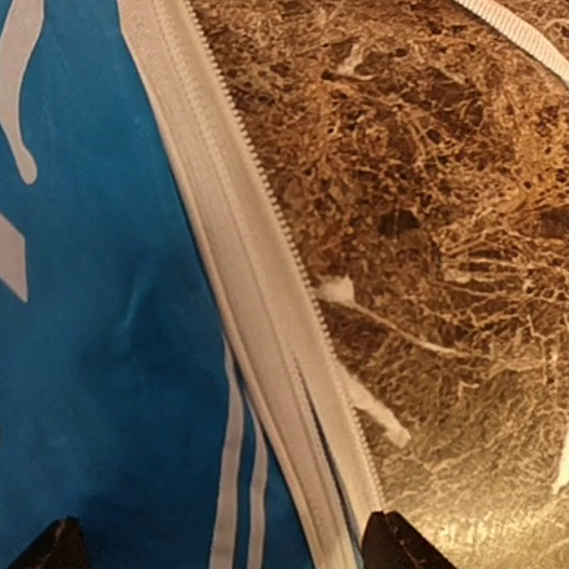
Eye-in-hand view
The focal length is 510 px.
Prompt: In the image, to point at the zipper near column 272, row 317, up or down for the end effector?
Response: Looks like up.

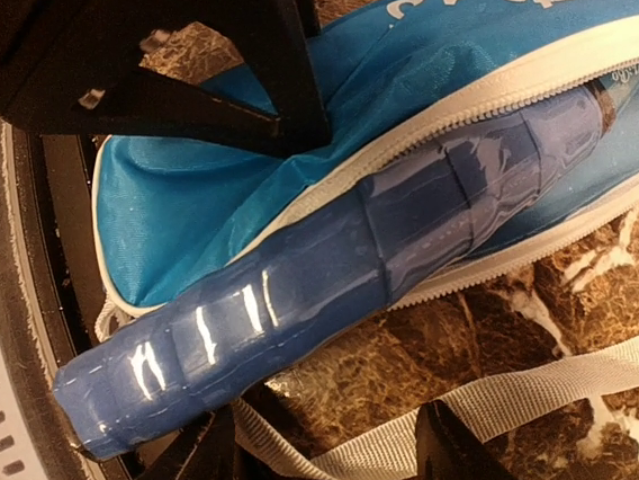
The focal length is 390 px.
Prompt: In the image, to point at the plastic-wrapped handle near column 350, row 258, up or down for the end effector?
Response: Looks like up.

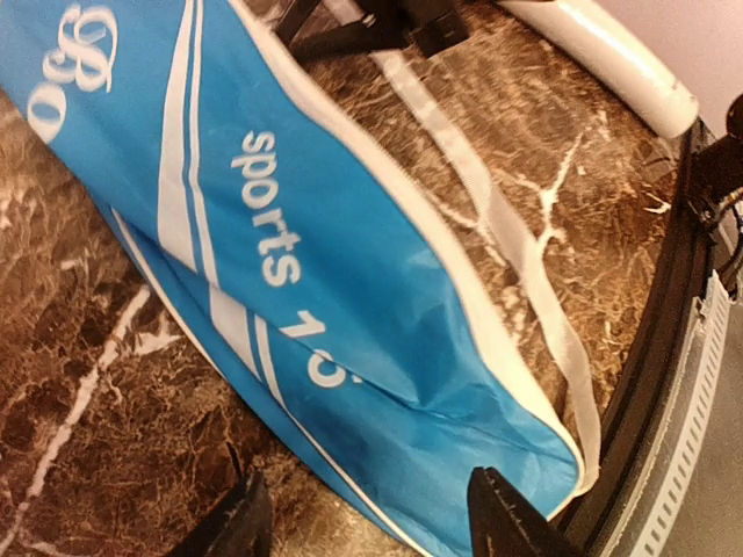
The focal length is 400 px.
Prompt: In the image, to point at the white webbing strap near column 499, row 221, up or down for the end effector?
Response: Looks like up.

